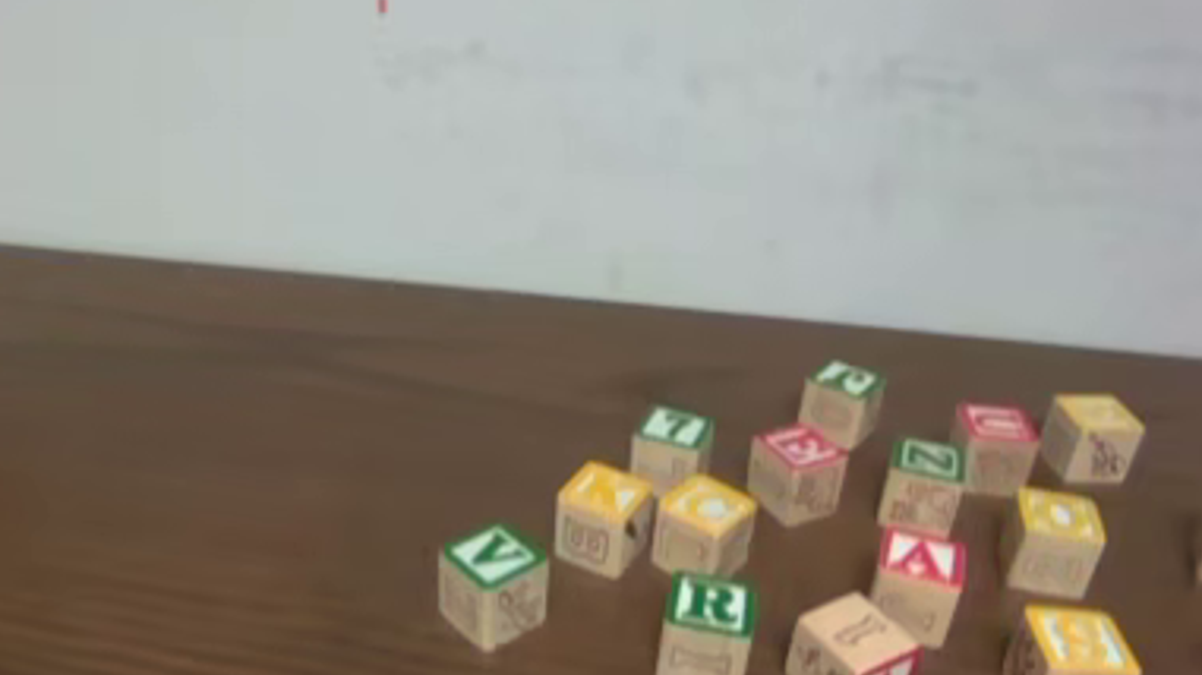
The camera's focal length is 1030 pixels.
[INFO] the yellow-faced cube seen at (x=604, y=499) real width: 3.9 centimeters
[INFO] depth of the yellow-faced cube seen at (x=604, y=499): 40.7 centimeters
